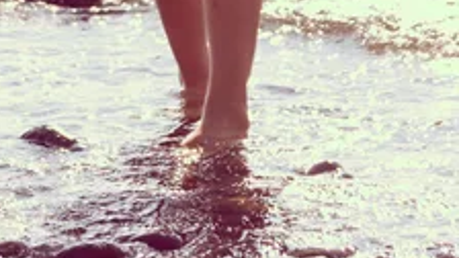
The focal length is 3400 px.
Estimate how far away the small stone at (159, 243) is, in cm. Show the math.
Opposite edges: (134, 237), (182, 244)
Actual span ≈ 7.2 cm
Apparent span = √((182 − 134)² + (244 − 237)²) = 49 px
Distance from the camera = focal length × actual span / apparent span = 3400 × 7.2 / 49 = 499.6 cm
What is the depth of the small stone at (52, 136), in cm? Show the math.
Opposite edges: (21, 134), (78, 146)
Actual span ≈ 10.1 cm
Apparent span = √((78 − 21)² + (146 − 134)²) = 58 px
Distance from the camera = focal length × actual span / apparent span = 3400 × 10.1 / 58 = 592.1 cm
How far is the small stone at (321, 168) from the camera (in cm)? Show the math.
Opposite edges: (306, 170), (340, 165)
Actual span ≈ 5.7 cm
Apparent span = √((340 − 306)² + (170 − 165)²) = 34 px
Distance from the camera = focal length × actual span / apparent span = 3400 × 5.7 / 34 = 570.0 cm
